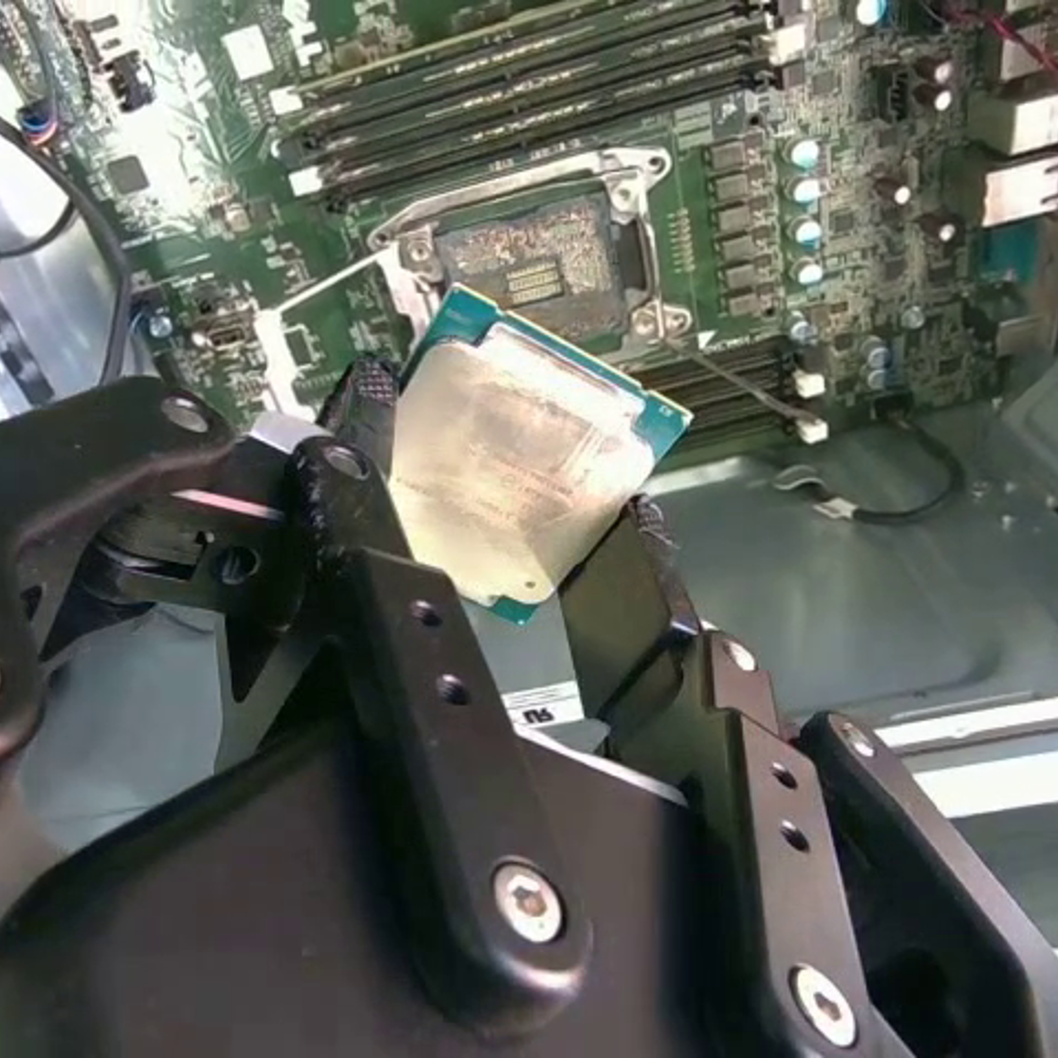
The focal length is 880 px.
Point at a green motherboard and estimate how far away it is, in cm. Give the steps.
Position in the image: (671, 181)
Endpoints: (117, 220), (1039, 220)
Size in pixels = 1039 - 117 = 922 px
True size ≈ 30.2 cm
Distance = focal length × true size / size in pixels = 880 × 30.2 / 922 = 28.8 cm
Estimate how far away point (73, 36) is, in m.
0.26
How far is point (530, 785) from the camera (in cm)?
7.3
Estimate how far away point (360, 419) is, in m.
0.13
